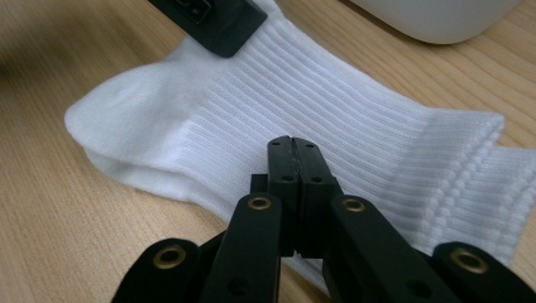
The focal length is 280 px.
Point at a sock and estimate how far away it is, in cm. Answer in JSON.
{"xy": [353, 119], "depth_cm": 11.3}
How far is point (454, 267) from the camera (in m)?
0.053
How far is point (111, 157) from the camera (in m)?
0.102
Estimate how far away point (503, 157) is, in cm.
9.8
